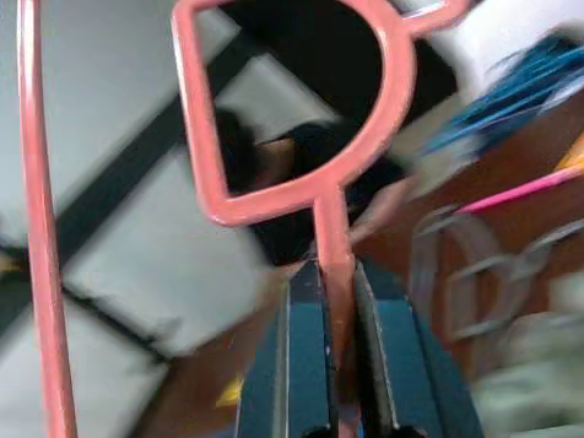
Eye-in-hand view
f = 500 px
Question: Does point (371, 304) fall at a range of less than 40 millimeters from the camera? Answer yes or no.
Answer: No.

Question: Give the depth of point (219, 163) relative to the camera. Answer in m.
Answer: About 0.126 meters from the camera.

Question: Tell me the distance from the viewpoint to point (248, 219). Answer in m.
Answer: Maybe 0.118 meters.

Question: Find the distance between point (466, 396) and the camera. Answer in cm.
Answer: Depth: 7.1 centimeters.

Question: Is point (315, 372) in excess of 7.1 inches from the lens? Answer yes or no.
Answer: No.

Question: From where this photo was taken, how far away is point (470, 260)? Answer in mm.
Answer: Its depth is about 489 millimeters.

